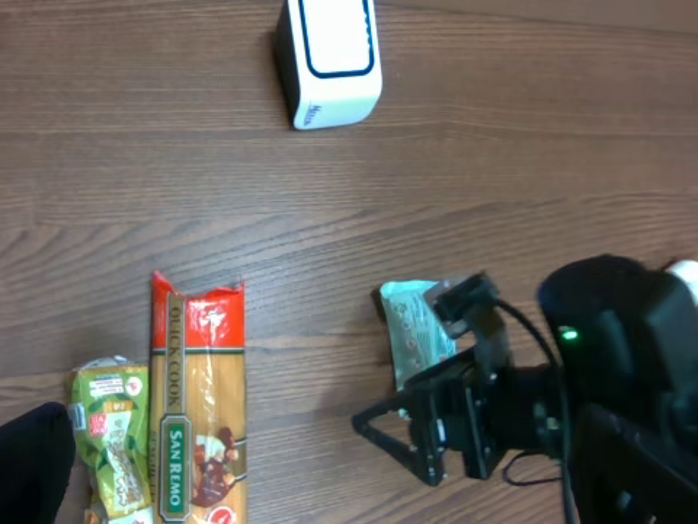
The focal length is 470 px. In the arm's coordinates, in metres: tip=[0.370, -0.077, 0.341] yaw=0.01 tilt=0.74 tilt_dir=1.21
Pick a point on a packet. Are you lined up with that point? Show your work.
Packet: at (199, 341)
Where the gripper would land if it went straight down: (191, 386)
Error right in the image: about 0.004 m
Error up in the image: about 0.035 m
Image right, in the arm's axes = (cos(yaw), sin(yaw)) = (cos(0.01), sin(0.01)) = (1.000, 0.010)
Image up, in the arm's axes = (-sin(yaw), cos(yaw)) = (-0.010, 1.000)
Move = error right * image right + error up * image up = 0.004 * (1.000, 0.010) + 0.035 * (-0.010, 1.000) = (0.004, 0.035) m
New position = tip + move = (0.370, -0.077) + (0.004, 0.035) = (0.374, -0.042) m
Length of the move = sqrt(0.004^2 + 0.035^2) = 0.035 m
Lined up (within 0.02 m)? 0.035 >= 0.02, so no
